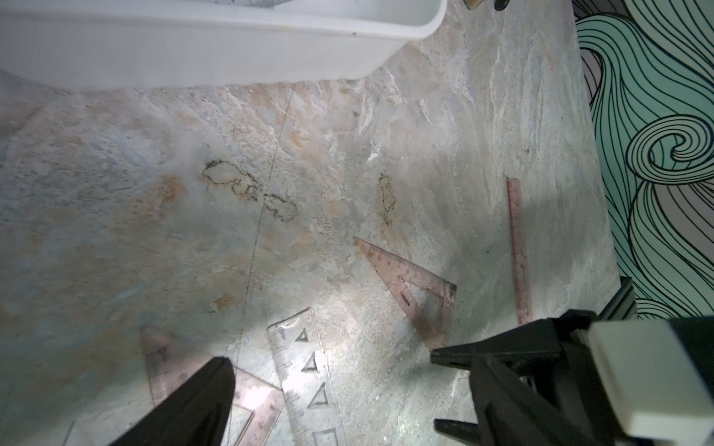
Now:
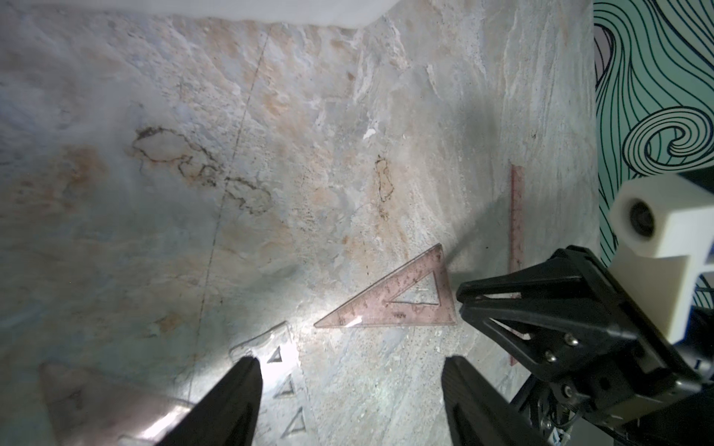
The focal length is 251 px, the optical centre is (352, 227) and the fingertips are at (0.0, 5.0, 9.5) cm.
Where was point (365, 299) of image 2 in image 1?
[375, 293]
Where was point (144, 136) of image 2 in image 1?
[210, 167]
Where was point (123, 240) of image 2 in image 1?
[194, 239]
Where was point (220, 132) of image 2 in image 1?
[260, 161]
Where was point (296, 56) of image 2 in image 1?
[314, 103]
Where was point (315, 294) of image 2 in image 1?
[333, 287]
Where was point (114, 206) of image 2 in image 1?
[189, 215]
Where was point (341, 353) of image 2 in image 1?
[356, 339]
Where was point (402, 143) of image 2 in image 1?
[401, 163]
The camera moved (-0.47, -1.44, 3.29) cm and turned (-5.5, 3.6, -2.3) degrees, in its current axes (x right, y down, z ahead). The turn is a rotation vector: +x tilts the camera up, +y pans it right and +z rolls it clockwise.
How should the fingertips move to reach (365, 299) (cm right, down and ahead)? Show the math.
In image 1: (375, 293)
Lens distortion: small
With the camera's turn undone = (375, 293) rotated by (5.5, -3.6, 2.3) degrees = (357, 268)
Parallax in y = 268 - 299 = -31 px
Pixels from centre = 268 - 227 = 41 px
Depth = (focal length × move down - pixels from centre × move ahead) / parallax = (251 × (-1.44) - 41 × 3.29) / (-31) = (-361.44 - 134.89) / (-31) = -496.33 / (-31) = 16.0 cm
Right of the camera ≈ 0.9 cm
Down from the camera ≈ 4.4 cm
Offset = (right, down, depth) - fingertips = (0.9, 4.4, 16.0) - (0.0, 5.0, 9.5) = (0.9, -0.6, 6.5) cm
If I closed now, would that point be between the fingertips? no
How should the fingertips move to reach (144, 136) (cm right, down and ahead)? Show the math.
In image 1: (210, 167)
Lens distortion: small
With the camera's turn undone = (210, 167) rotated by (5.5, -3.6, 2.3) degrees = (187, 131)
Parallax in x = 187 - 144 = 43 px
Pixels from centre = 187 - 352 = -165 px
Depth = (focal length × move right - pixels from centre × move ahead) / parallax = (251 × (-0.47) - (-165) × 3.29) / 43 = (-117.97 - (-542.85)) / 43 = 424.88 / 43 = 9.9 cm
Right of the camera ≈ -8.2 cm
Down from the camera ≈ -3.3 cm
Offset = (right, down, depth) - fingertips = (-8.2, -3.3, 9.9) - (0.0, 5.0, 9.5) = (-8.2, -8.3, 0.4) cm
If I closed now, would that point be between the fingertips? no
